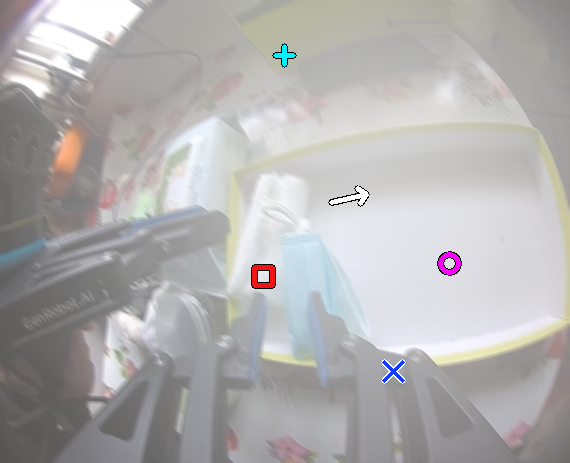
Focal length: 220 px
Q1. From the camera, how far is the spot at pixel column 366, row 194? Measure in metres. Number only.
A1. 0.159

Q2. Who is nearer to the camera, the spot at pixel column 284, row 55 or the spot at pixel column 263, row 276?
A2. spot at pixel column 263, row 276

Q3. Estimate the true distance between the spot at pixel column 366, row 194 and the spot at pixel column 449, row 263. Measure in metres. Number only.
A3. 0.083

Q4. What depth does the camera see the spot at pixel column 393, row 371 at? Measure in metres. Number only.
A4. 0.063

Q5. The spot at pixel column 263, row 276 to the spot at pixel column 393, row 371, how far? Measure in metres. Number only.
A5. 0.116

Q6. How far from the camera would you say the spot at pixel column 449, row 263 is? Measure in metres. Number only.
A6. 0.122

